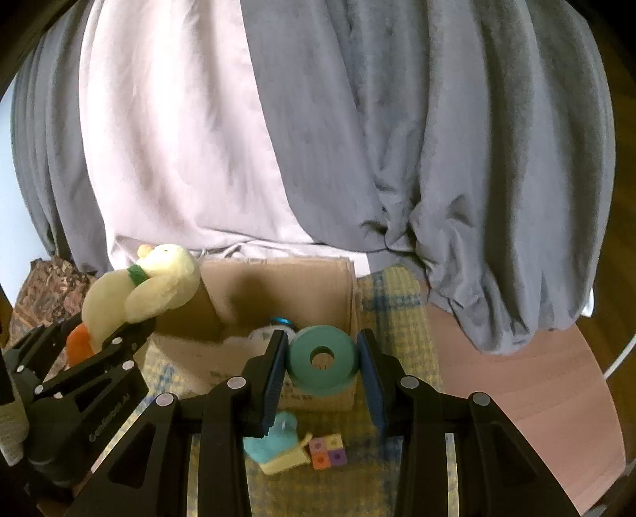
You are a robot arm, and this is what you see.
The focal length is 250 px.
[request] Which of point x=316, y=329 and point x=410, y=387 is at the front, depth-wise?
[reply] Going with point x=410, y=387.
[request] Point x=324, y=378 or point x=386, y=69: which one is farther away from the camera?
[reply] Looks like point x=386, y=69.
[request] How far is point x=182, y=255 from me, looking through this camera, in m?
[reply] 0.157m, roughly.
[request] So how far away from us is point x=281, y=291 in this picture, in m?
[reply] Point x=281, y=291 sits about 0.353m away.
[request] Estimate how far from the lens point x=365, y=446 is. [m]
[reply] 0.247m, roughly.
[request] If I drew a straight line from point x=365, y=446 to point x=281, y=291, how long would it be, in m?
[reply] ~0.245m
